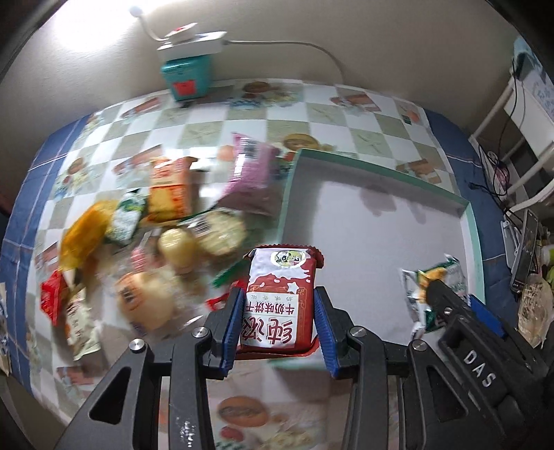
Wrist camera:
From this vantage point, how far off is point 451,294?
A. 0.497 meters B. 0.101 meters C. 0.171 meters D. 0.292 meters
B. 0.101 meters
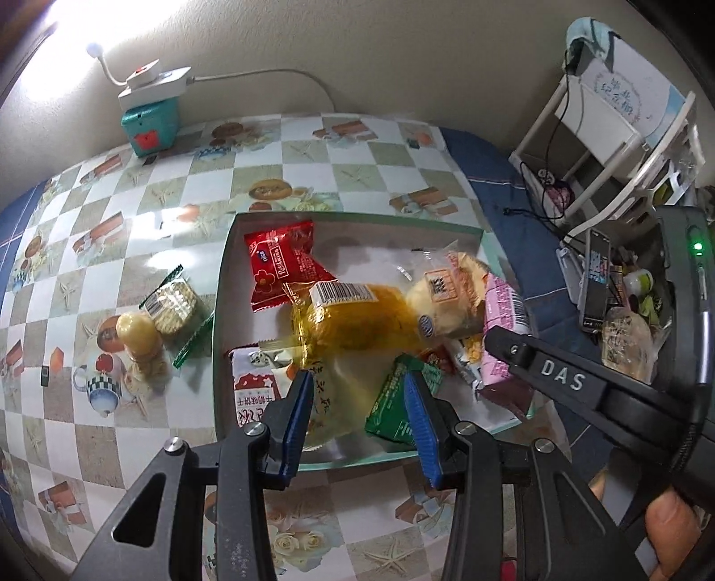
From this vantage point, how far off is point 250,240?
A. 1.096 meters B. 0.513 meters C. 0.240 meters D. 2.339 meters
C. 0.240 meters
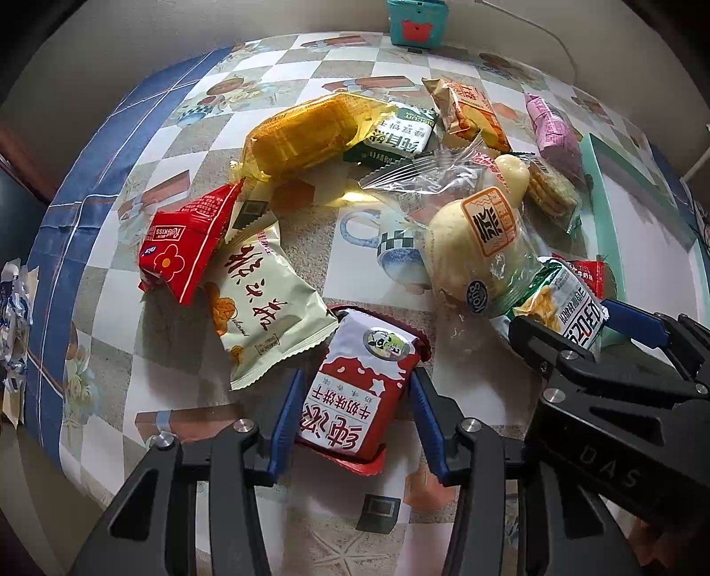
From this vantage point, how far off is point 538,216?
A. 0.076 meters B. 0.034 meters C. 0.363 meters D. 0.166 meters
D. 0.166 meters
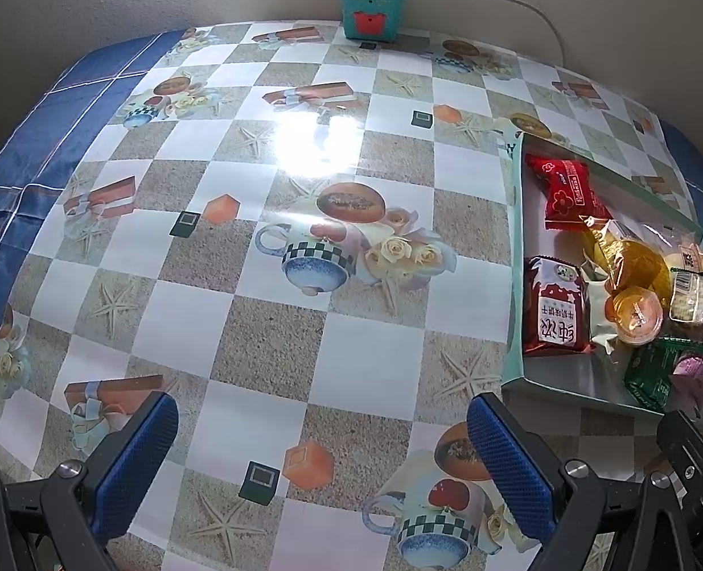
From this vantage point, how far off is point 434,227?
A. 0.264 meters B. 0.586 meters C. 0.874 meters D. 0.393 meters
A. 0.264 meters
